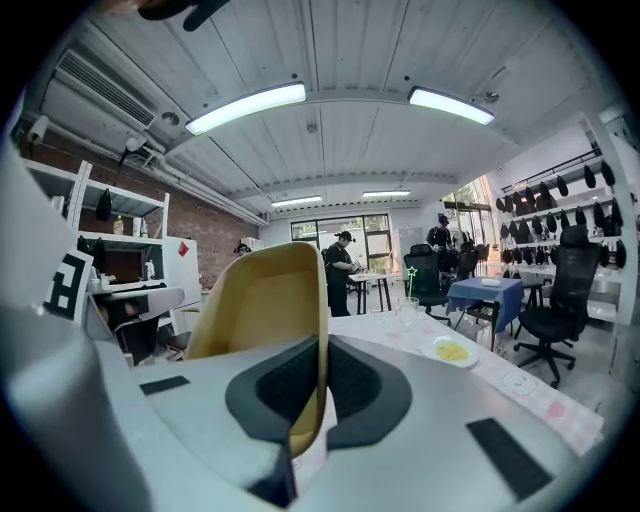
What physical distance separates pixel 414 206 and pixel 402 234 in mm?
1152

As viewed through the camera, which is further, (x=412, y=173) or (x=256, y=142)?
(x=412, y=173)

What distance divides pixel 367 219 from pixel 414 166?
7.717 ft

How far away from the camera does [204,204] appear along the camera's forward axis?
267.6 centimetres

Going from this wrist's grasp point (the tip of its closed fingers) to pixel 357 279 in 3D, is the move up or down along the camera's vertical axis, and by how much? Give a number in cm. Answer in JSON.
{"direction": "down", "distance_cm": 26.8}

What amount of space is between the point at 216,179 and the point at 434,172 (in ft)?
16.51

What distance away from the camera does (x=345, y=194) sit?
4252mm

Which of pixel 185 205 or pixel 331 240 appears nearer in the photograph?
pixel 185 205

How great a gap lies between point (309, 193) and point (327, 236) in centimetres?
161.3

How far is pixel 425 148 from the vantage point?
2129mm

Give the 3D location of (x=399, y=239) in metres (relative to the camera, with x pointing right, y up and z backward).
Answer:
(2.567, 0.628, -4.676)

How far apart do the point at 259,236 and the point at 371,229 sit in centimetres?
393.3

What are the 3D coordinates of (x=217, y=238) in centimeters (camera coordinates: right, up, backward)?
(-245.1, 46.9, -313.0)

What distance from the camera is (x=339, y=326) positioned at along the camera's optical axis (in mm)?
672

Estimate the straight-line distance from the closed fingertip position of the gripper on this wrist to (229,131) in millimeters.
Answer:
2625

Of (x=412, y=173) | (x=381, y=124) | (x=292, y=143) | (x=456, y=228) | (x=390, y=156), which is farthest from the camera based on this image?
(x=456, y=228)

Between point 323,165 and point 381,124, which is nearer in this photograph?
point 381,124

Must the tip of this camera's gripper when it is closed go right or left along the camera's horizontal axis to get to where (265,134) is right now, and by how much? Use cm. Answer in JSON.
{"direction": "left", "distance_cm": 81.1}

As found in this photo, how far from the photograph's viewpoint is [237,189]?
3.23 m

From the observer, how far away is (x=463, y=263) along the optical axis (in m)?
1.94

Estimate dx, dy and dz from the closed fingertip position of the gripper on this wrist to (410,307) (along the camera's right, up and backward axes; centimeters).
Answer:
(36.0, -14.3, -43.3)

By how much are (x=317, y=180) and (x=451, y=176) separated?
360.8 centimetres

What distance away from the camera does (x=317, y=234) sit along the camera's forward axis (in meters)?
5.11

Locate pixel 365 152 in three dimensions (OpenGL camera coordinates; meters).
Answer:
(0.802, 1.954, -2.402)

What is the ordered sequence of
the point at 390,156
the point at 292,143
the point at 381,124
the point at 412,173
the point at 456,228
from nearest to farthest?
the point at 381,124 < the point at 292,143 < the point at 390,156 < the point at 412,173 < the point at 456,228

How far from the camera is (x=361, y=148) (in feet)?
7.53

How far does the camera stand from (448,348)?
12.67 inches
